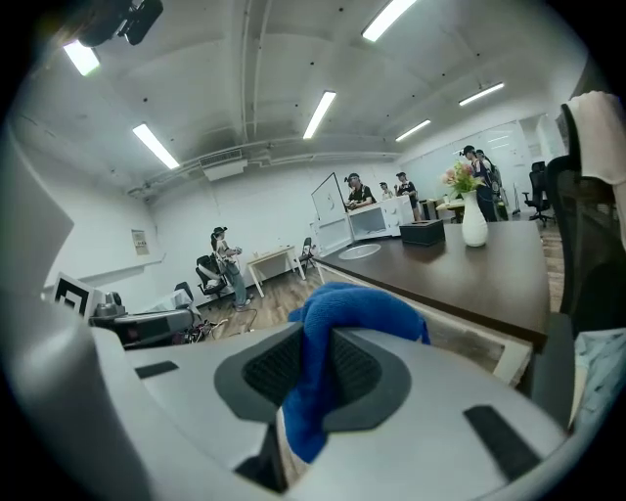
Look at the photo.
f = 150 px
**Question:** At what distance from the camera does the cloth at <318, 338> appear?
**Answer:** 9 cm.

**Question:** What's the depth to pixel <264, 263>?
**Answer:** 372 cm.

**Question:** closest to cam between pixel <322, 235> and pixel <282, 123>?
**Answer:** Pixel <322, 235>.

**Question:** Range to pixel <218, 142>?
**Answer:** 259 cm.

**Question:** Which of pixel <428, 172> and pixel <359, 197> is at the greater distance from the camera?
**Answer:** Pixel <428, 172>.

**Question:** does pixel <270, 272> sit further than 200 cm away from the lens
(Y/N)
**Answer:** Y.

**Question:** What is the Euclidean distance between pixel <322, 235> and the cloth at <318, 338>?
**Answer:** 98 cm.

